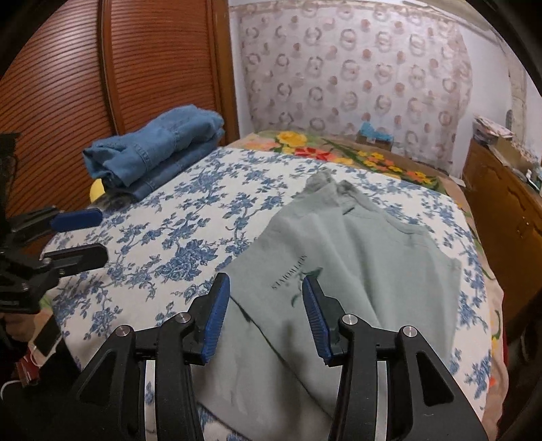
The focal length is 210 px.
Input: From the camera, how far is the spot at column 95, row 286?
Output: Maybe 0.182 m.
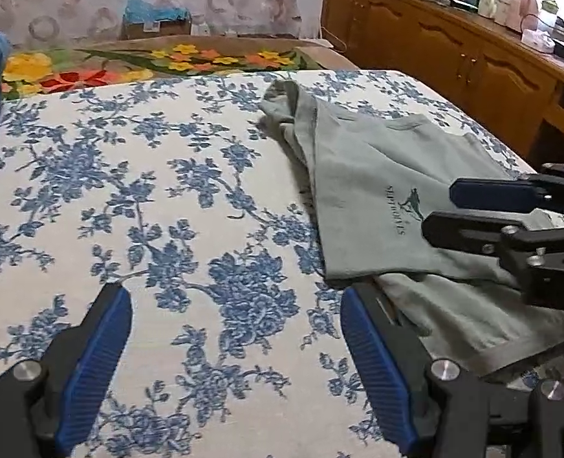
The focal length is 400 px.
Input: From the camera, how far is the spot at column 387, row 174?
Output: Maybe 0.287 m.
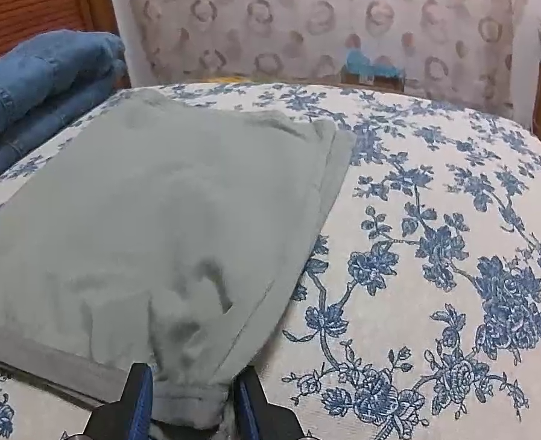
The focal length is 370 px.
Input: From the camera, how far is the spot at column 277, row 379?
Output: Maybe 0.127 m.
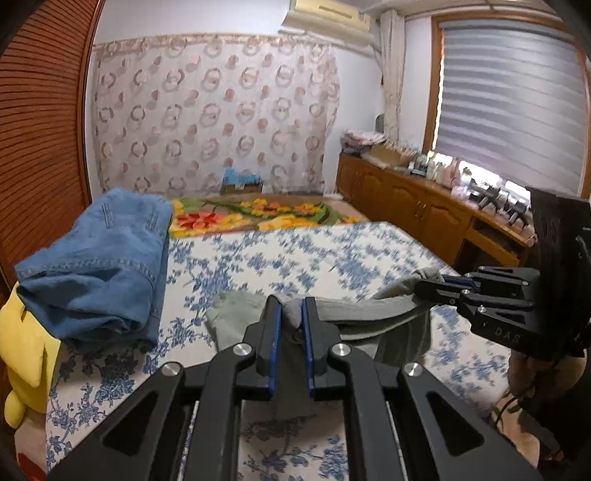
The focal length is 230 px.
Input: From the camera, how far is the spot at column 386, row 136?
Output: Maybe 1.965 m.
